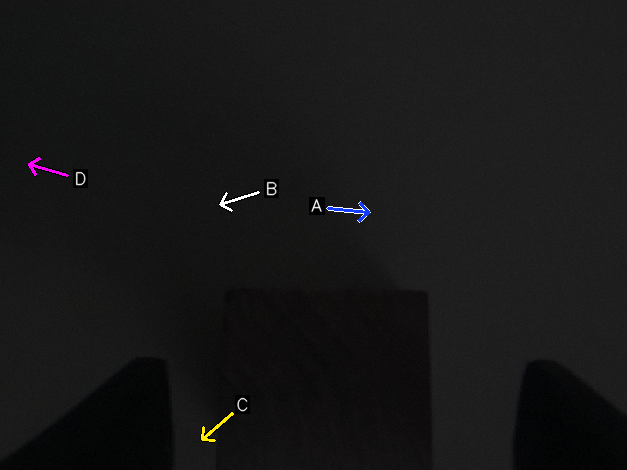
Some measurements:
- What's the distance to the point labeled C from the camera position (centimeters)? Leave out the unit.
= 15.6
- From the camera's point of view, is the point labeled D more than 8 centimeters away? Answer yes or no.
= yes
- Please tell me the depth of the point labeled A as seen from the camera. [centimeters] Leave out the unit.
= 16.1
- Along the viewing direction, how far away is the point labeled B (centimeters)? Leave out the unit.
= 16.2
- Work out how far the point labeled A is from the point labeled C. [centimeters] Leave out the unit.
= 6.6
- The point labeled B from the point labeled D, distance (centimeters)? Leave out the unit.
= 4.7
